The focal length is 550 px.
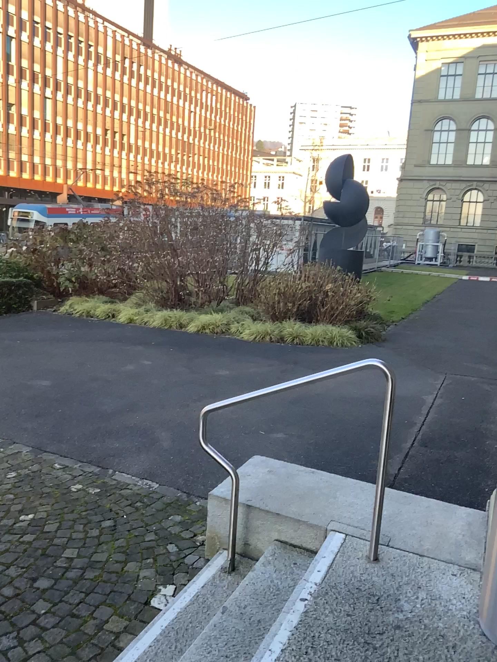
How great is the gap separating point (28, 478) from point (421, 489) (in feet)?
10.1

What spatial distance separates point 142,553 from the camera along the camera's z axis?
130 inches

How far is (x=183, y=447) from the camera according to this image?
489 centimetres

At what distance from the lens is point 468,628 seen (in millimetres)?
2234

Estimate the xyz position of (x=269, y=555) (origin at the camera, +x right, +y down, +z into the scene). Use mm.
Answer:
(115, 1232, 2920)

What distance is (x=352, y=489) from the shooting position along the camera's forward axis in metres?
3.40

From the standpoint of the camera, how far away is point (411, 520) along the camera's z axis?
10.1ft

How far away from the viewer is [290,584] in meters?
2.63

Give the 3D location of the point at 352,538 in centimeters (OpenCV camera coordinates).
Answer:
(54, 111, 286)

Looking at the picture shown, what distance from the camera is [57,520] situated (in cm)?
361

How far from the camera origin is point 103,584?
2.99 meters

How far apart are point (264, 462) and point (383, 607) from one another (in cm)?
146

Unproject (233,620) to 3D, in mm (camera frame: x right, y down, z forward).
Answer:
(-64, 1300, 2410)

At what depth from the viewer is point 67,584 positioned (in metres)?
2.98
